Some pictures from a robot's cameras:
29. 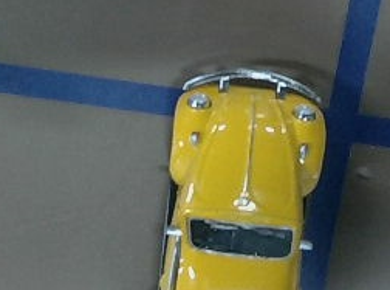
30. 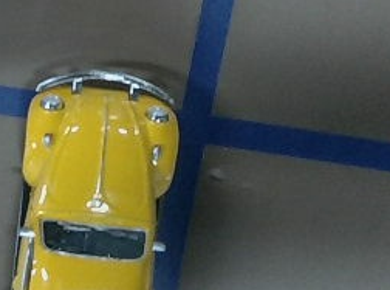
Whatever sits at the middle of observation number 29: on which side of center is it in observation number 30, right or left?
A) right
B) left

B) left

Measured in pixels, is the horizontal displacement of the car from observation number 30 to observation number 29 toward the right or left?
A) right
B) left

A) right

